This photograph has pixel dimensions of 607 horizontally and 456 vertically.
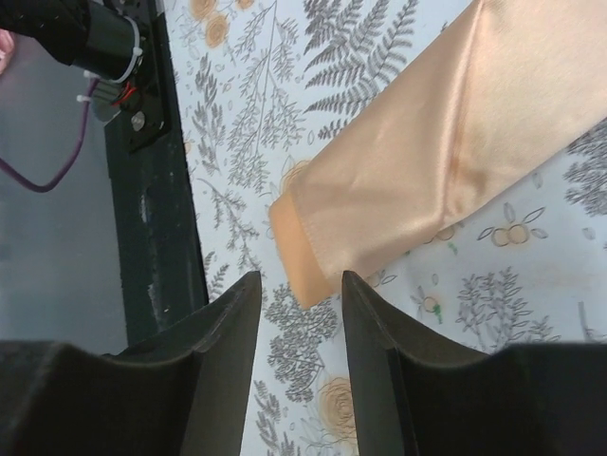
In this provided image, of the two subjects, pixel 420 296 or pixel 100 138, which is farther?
pixel 100 138

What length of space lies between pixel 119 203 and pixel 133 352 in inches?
14.68

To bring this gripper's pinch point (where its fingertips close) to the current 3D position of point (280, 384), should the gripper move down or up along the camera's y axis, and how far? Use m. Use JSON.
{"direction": "down", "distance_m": 0.089}

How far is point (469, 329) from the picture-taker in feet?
0.643

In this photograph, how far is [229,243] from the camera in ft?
0.985

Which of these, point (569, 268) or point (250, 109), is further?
point (250, 109)

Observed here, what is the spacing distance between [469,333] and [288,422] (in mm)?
141

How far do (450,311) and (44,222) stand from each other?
1.779ft

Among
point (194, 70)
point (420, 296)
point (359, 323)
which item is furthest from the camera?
point (194, 70)

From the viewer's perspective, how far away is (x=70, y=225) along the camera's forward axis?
1.527 ft

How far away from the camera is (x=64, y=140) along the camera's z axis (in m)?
0.491

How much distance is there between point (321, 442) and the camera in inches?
9.60

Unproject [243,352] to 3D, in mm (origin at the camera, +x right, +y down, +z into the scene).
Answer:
(-17, 34, 105)

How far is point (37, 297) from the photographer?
1.681 feet

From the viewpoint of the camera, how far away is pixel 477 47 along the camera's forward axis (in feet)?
0.599

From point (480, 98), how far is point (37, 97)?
0.623m

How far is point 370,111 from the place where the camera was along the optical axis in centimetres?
21.3

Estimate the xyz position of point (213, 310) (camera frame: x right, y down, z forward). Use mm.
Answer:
(-24, 21, 100)

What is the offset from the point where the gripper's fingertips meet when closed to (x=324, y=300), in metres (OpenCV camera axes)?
(0.015, 0.026, 0.099)

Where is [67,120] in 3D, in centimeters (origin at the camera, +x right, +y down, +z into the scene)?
(-31.2, -14.8, 48.7)

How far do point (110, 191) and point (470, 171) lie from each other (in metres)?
0.377

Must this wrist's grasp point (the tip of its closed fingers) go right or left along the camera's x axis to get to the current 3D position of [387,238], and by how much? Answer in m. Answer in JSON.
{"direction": "right", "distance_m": 0.045}

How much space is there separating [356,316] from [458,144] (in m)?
0.121

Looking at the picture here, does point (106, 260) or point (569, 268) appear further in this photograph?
point (106, 260)

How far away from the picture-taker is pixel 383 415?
7.0 centimetres

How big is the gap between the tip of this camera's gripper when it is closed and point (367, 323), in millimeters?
61

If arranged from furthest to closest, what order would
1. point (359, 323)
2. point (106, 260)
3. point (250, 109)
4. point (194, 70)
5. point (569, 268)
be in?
point (106, 260), point (194, 70), point (250, 109), point (569, 268), point (359, 323)
